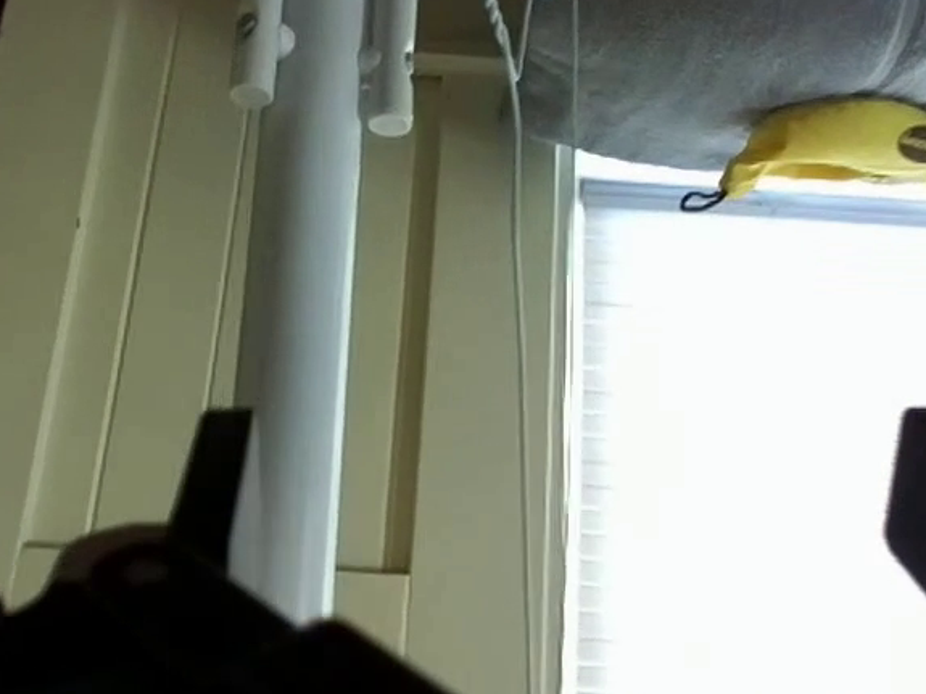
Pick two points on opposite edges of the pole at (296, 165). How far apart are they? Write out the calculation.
Physical size ≈ 3.5 cm
Opposite edges: (258, 163), (357, 170)
Apparent size = sqrt((357 - 258)^2 + (170 - 163)^2) = 99 px
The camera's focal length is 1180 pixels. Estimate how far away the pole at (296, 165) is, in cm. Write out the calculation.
Depth = focal length * physical size / apparent size = 1180 * 3.5 / 99 = 41.7 cm
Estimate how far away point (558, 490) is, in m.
0.97
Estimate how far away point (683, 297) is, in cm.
105.4
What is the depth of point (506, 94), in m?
1.07
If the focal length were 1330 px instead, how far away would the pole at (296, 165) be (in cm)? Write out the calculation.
Depth = focal length * physical size / apparent size = 1330 * 3.5 / 99 = 47.0 cm
